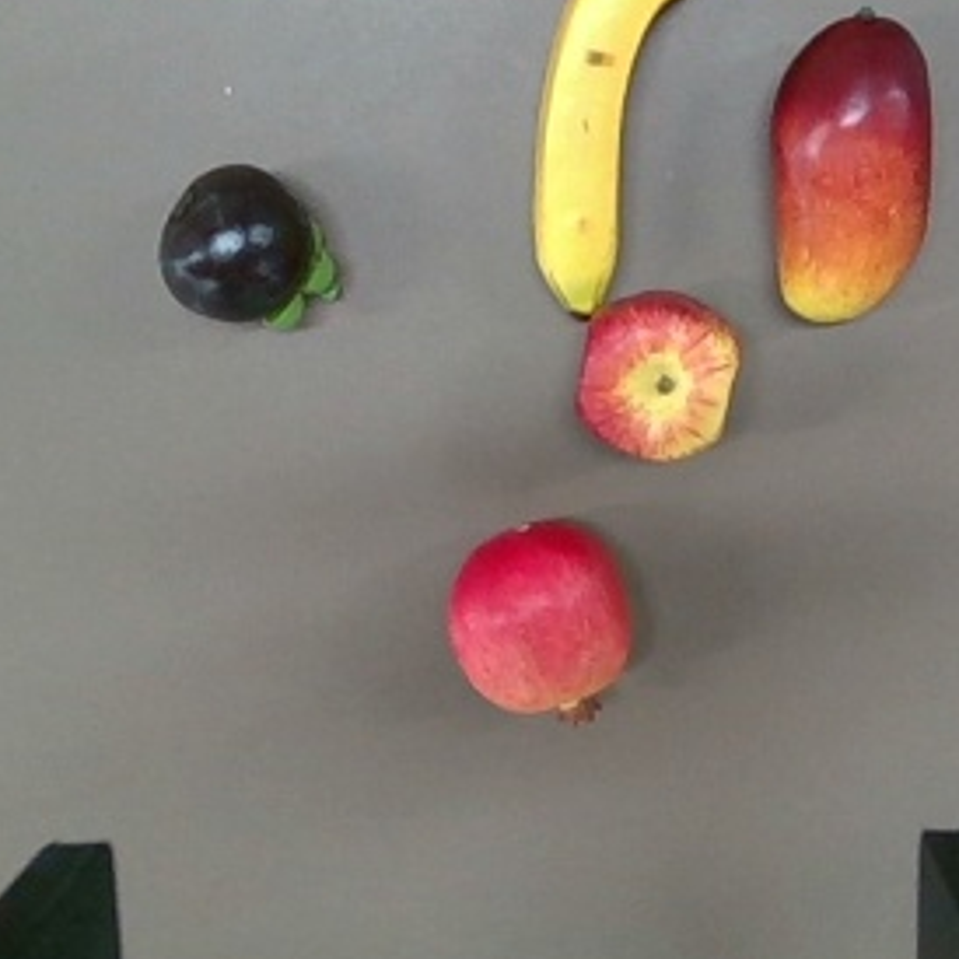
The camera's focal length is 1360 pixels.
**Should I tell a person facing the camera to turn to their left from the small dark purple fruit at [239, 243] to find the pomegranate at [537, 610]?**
yes

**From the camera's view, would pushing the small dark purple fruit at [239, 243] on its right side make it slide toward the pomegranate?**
no

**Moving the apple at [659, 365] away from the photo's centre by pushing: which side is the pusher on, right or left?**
left

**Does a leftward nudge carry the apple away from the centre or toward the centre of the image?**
toward the centre

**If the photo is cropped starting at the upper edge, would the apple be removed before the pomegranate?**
yes

